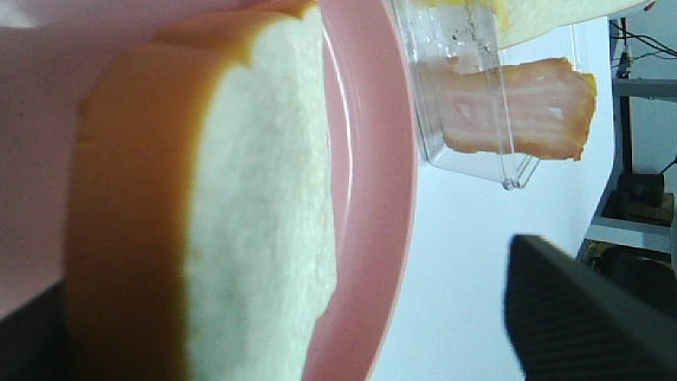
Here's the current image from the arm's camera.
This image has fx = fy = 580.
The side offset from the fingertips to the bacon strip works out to 10 centimeters right.
